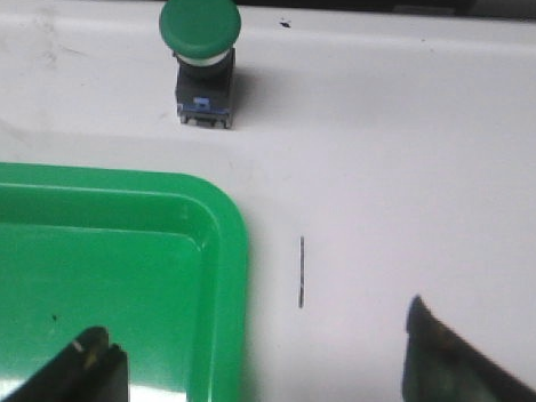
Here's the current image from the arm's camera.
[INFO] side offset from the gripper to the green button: left by 3 centimeters
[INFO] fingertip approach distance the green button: 18 centimeters
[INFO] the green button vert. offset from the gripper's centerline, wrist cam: up by 6 centimeters
